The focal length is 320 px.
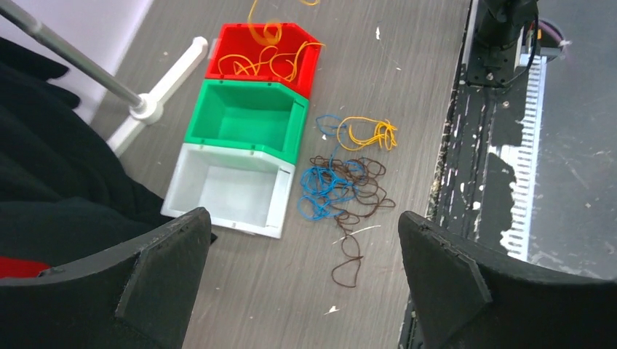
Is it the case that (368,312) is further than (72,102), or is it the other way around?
(72,102)

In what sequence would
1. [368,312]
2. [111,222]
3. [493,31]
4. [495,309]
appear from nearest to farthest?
[495,309] → [111,222] → [368,312] → [493,31]

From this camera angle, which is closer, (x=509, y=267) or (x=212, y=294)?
(x=509, y=267)

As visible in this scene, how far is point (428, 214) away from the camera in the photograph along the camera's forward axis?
47.9 cm

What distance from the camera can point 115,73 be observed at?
699 millimetres

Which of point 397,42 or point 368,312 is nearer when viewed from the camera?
point 368,312

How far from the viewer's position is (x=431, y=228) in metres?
0.112

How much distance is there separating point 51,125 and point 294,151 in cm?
39.0

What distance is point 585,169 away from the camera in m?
0.452

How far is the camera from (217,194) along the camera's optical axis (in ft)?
1.826

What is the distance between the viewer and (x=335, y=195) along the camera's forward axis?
1.686 feet

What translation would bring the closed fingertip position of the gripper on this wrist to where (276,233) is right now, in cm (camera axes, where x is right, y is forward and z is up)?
(-4.6, 32.9, -6.9)

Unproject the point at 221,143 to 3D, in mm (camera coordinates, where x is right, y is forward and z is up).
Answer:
(-136, 494, 52)

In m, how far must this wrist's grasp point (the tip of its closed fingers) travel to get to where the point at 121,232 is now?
0.205

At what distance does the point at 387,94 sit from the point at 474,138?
0.161 m

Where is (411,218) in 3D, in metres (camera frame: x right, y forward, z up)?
(0.043, 0.131, -0.018)

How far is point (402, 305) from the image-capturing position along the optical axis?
447 mm

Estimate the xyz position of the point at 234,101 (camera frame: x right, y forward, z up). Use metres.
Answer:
(-0.136, 0.580, 0.139)

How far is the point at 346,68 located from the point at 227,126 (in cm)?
24.9

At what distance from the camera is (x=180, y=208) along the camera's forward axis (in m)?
0.506

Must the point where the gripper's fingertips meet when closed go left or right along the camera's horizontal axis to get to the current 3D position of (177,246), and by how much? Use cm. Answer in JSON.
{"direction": "left", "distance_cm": 4.4}

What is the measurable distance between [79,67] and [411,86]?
0.531 m

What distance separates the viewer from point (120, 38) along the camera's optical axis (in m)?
0.715

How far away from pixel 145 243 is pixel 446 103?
0.535 metres

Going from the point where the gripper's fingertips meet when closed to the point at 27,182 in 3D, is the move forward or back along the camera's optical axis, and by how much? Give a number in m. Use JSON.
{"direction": "forward", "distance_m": 0.118}

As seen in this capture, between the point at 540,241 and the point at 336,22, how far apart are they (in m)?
0.517

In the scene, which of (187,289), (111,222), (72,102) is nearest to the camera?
(187,289)
